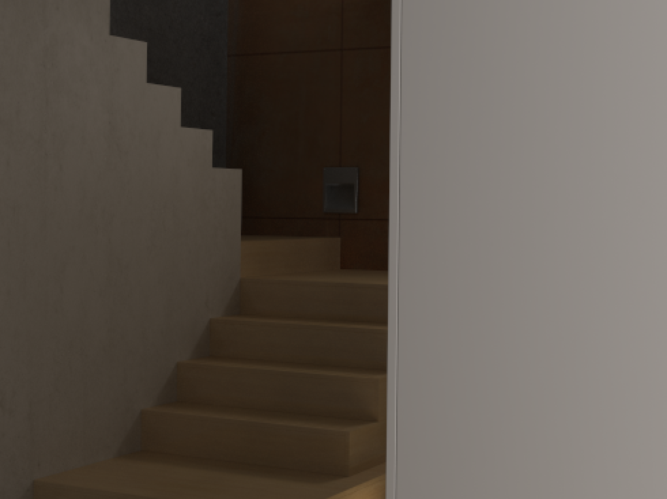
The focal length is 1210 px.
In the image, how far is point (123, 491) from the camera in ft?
15.3

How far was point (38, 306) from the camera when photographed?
4.86 m

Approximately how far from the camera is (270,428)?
16.7 ft

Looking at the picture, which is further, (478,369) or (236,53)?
(236,53)

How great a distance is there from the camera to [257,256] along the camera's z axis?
618cm

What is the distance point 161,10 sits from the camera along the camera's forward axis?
264 inches

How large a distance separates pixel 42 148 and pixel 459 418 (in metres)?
3.06

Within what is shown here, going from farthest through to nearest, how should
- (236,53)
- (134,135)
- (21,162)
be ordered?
(236,53), (134,135), (21,162)

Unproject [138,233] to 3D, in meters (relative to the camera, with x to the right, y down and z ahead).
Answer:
(-0.85, -0.07, 5.36)

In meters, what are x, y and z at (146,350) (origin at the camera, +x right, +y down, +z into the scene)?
(-0.82, 0.44, 5.44)

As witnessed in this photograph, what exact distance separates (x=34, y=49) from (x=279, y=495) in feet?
6.46

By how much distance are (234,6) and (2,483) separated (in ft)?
11.5

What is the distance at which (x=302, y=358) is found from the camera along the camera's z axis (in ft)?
18.3

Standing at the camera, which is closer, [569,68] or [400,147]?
[569,68]

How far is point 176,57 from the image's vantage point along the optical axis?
684 cm

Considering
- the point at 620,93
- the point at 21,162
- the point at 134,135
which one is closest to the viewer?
the point at 620,93

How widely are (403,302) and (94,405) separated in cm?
318

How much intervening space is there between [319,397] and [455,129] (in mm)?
3210

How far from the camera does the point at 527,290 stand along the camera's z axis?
212 cm

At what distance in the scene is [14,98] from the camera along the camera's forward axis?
469 centimetres

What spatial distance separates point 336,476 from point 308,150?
2.57 meters

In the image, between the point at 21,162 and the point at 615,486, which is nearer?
the point at 615,486

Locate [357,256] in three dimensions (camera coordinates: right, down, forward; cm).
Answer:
(14, 4, 686)
